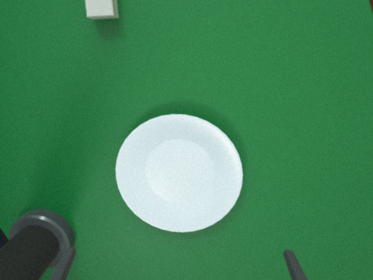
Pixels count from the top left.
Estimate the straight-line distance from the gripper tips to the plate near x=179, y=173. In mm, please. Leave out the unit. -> 256
